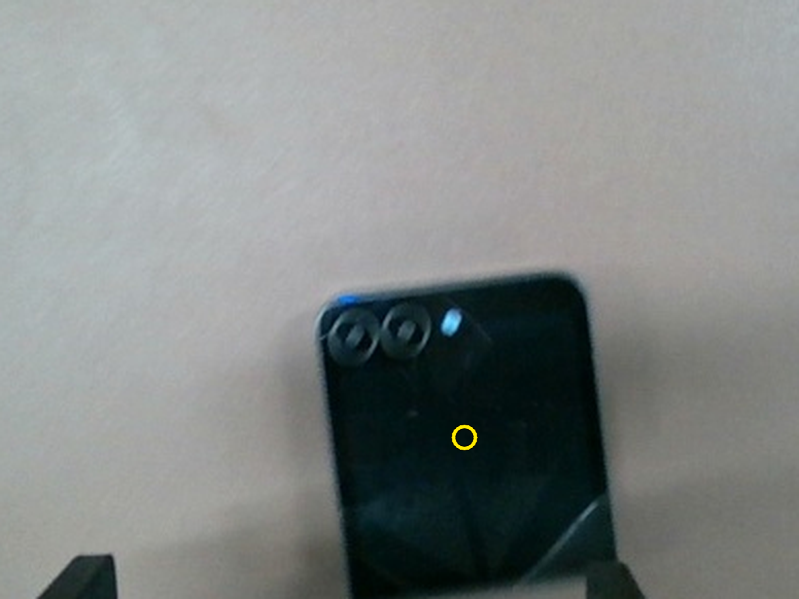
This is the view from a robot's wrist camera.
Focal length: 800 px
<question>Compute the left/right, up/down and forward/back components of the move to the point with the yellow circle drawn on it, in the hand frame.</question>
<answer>Move the gripper 1.0in to the right, 0.5in up and 2.3in forward.</answer>
